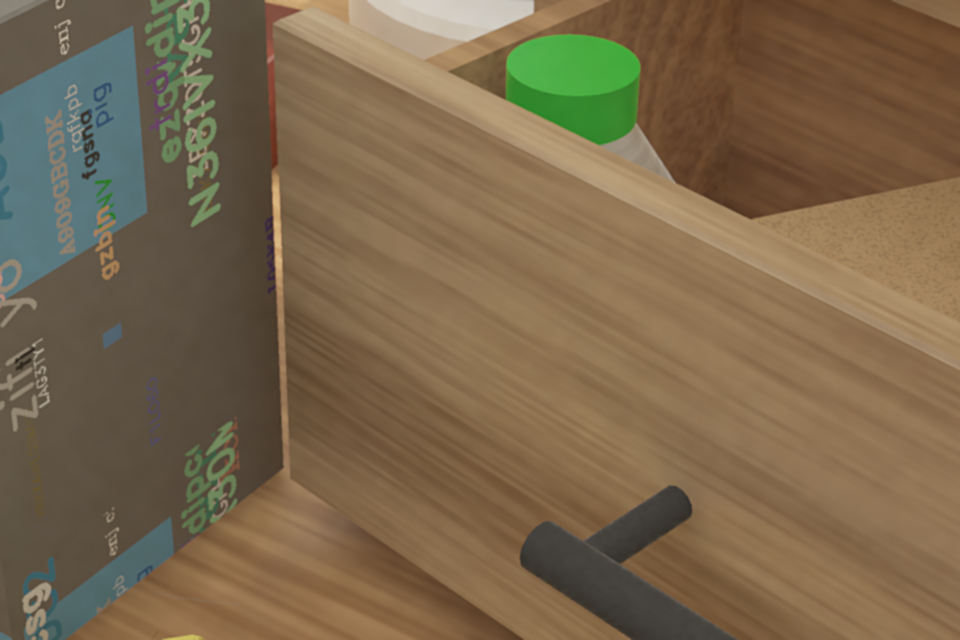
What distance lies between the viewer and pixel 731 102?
602 millimetres

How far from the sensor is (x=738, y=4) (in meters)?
0.584

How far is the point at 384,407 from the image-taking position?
0.504 m

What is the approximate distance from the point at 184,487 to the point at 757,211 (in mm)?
183

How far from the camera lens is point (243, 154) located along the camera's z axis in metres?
0.512

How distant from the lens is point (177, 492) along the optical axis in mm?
536

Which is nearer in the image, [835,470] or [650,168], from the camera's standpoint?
[835,470]

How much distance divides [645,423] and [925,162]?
6.33 inches

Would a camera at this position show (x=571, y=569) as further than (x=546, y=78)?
No

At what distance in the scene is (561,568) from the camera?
418 millimetres

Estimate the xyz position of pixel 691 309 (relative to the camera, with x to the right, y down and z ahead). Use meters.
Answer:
(0.040, -0.002, 0.415)

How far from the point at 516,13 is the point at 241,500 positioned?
0.764 ft

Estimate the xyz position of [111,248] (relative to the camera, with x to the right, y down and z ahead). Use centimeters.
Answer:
(-8.2, -1.6, 48.2)

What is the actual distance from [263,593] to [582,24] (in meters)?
0.161

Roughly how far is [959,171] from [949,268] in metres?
0.074

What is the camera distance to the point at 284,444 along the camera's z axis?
0.584 metres

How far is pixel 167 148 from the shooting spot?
48.7 centimetres

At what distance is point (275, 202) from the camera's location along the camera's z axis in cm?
68.9

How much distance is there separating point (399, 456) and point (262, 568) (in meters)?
0.058

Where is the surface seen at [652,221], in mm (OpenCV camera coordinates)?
(33, -19, 413)
